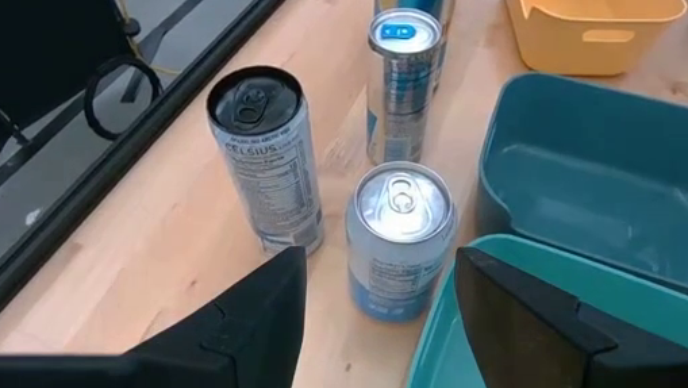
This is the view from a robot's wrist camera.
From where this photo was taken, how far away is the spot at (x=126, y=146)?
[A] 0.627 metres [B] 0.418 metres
B
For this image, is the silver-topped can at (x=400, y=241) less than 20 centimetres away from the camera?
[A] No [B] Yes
A
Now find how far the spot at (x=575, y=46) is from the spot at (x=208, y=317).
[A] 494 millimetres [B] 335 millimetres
A
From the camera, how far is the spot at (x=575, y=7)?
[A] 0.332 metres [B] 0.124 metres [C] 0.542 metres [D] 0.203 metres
C
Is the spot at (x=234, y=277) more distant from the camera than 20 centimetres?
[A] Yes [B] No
A
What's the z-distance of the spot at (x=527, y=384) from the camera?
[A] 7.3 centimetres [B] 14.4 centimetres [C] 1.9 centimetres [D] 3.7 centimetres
A
